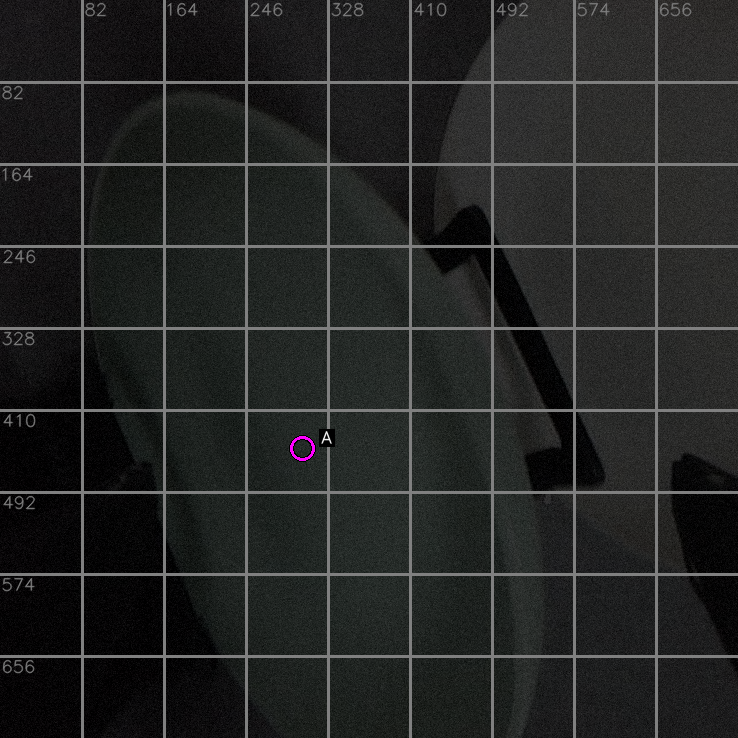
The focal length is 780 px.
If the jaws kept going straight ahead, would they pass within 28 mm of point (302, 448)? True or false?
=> False
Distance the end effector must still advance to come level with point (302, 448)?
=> Around 102 mm
